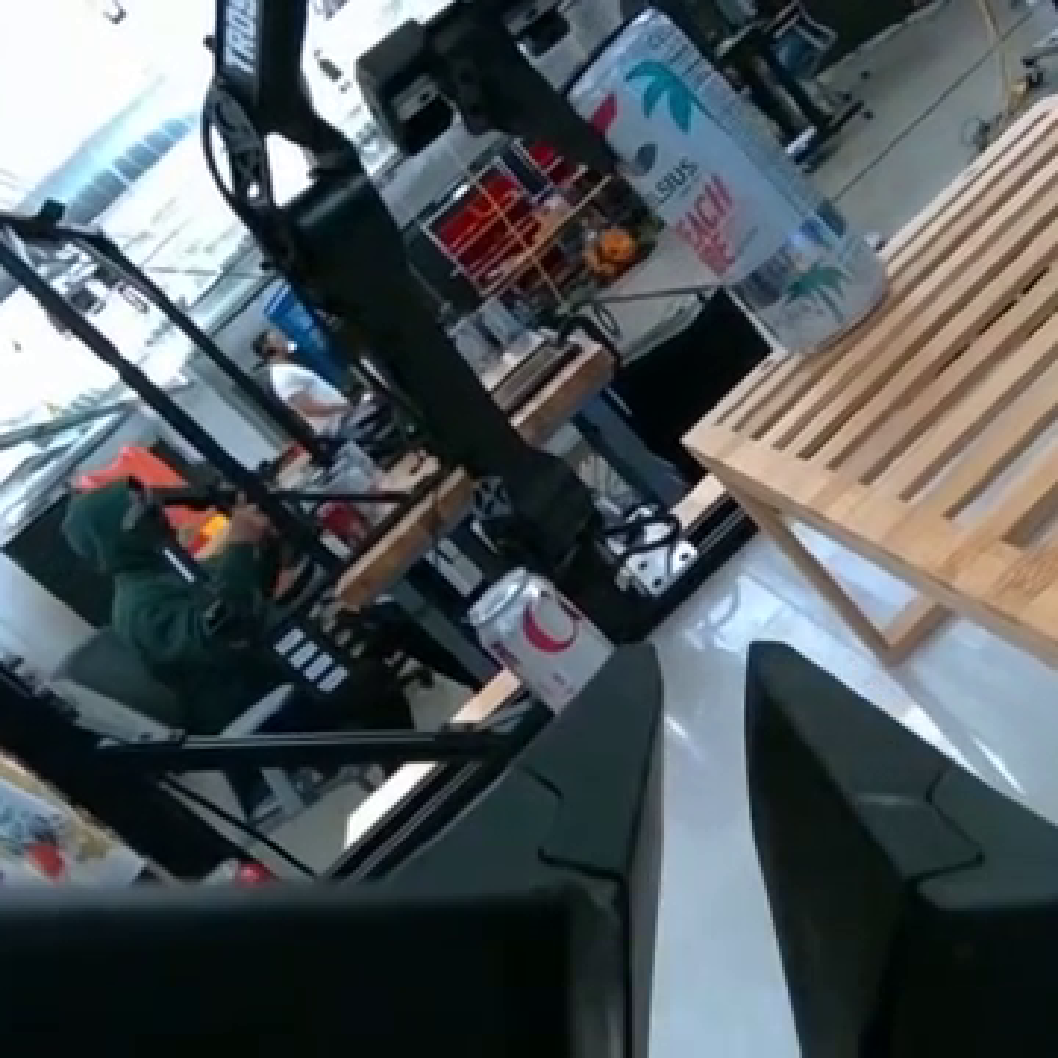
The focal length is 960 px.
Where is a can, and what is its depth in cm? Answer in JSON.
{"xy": [542, 636], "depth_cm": 67.5}
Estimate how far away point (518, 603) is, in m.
0.673
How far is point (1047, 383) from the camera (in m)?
0.273
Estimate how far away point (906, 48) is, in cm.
522.5
